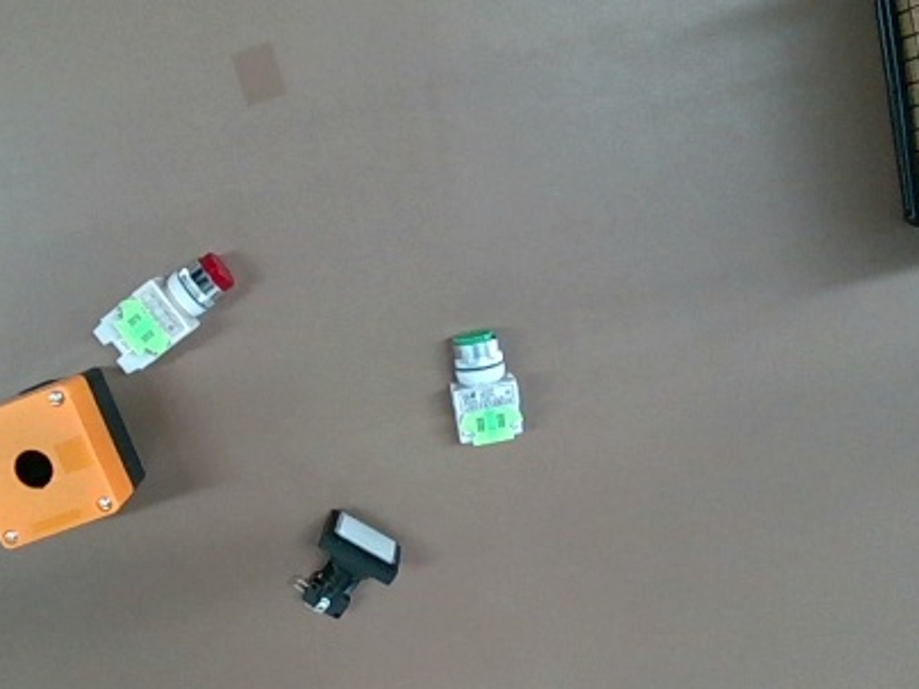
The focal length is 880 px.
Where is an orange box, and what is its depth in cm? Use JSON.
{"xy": [48, 458], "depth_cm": 49.3}
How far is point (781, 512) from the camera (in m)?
0.553
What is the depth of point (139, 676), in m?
0.581
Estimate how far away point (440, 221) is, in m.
0.515
